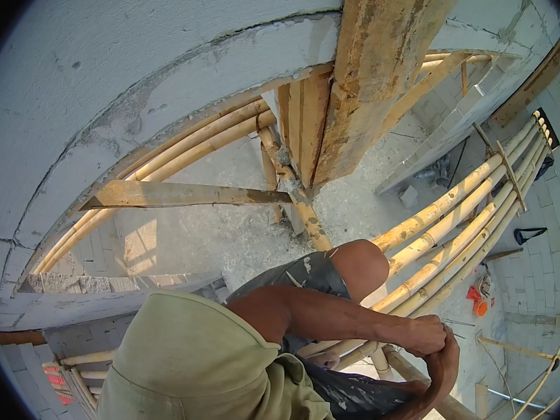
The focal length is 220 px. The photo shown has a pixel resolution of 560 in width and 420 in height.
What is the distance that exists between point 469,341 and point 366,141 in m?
3.239

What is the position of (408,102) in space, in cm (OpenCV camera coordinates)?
(41.3, -35.2, 54.9)

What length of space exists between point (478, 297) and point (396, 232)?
277.2 cm

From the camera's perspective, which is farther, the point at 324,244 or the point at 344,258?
the point at 324,244

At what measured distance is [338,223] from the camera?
90.64 inches

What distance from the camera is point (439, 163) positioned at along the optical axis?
2327 mm

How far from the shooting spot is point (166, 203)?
0.432 metres

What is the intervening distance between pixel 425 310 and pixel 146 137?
90.5cm

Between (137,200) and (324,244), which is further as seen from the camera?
(324,244)

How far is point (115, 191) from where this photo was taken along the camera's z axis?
0.321 metres

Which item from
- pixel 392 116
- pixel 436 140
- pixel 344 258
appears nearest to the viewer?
pixel 344 258

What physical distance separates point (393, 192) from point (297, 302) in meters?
2.415

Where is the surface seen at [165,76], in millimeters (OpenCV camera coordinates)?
(-103, -117, 144)

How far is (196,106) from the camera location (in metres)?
0.200

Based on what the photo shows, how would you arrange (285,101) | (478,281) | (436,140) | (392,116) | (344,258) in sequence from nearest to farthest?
1. (344,258)
2. (285,101)
3. (392,116)
4. (436,140)
5. (478,281)

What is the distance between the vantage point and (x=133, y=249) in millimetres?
2416

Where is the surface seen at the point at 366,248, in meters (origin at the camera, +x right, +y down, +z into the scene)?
(0.150, 0.068, 0.352)

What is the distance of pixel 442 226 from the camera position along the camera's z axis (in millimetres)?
652

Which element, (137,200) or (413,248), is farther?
(413,248)

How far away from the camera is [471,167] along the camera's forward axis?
1853mm

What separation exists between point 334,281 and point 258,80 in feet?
1.026

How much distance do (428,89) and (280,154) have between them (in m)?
0.569

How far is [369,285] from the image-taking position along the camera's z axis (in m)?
0.335
